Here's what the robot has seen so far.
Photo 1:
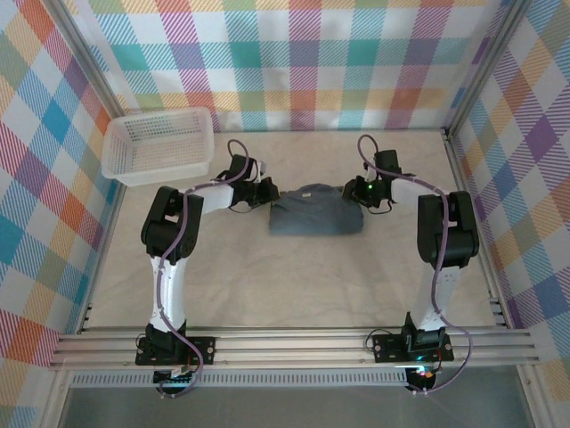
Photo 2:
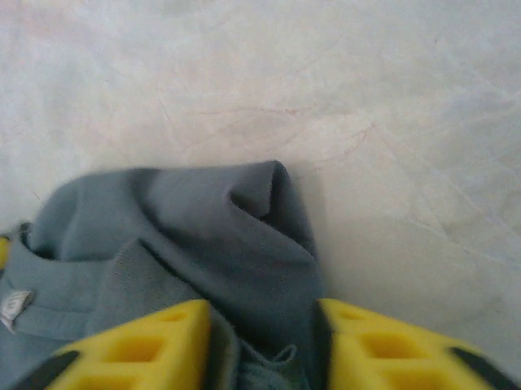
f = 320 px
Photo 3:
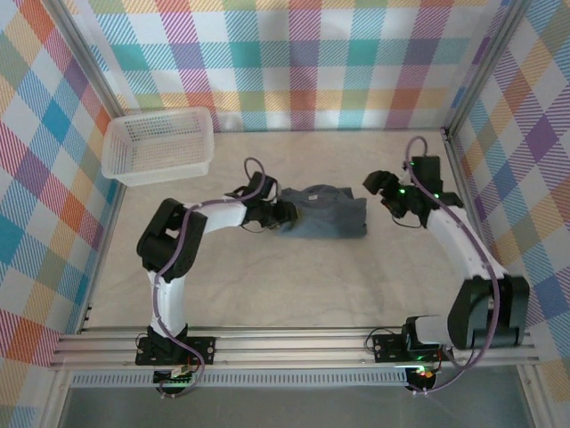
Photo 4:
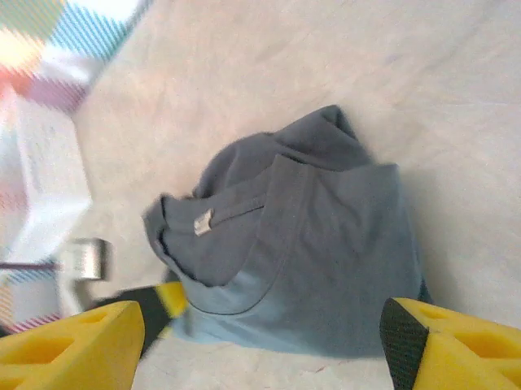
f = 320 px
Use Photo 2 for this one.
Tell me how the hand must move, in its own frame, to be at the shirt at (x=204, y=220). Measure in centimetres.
1.9cm left, 1.8cm up and 2.5cm forward in the hand's frame.

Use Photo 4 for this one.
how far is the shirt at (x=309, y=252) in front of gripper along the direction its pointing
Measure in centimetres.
Close to 11.1cm.

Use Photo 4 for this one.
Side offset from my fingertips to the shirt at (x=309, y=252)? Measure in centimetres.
Around 3.4cm right.

